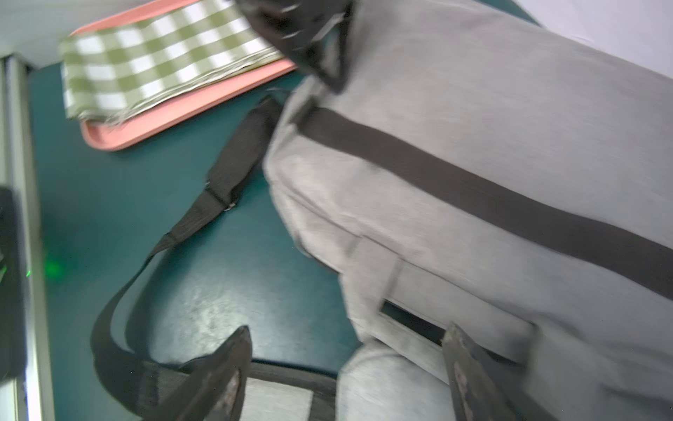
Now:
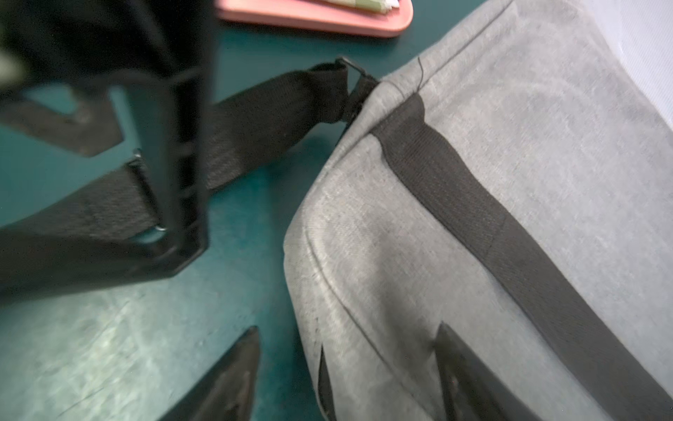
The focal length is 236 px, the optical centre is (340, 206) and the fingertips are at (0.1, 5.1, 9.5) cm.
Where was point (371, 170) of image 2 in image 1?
[293, 139]
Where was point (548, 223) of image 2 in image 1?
[404, 124]
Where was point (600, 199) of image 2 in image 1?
[447, 94]
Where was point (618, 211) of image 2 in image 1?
[463, 95]
